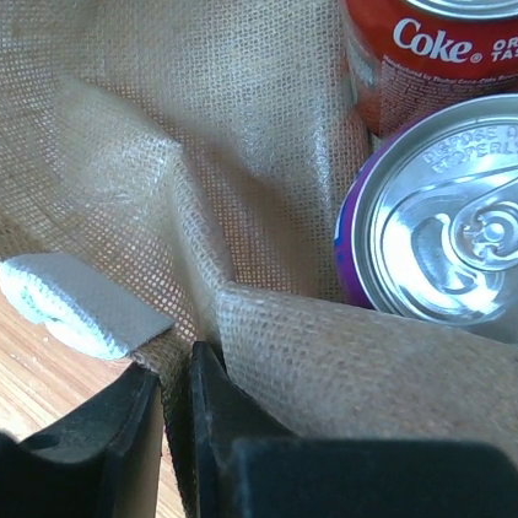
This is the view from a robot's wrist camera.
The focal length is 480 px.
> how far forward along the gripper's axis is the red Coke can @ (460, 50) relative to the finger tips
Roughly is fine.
2 cm
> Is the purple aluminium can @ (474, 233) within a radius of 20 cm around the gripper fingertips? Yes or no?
yes
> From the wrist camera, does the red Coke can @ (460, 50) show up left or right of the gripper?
right
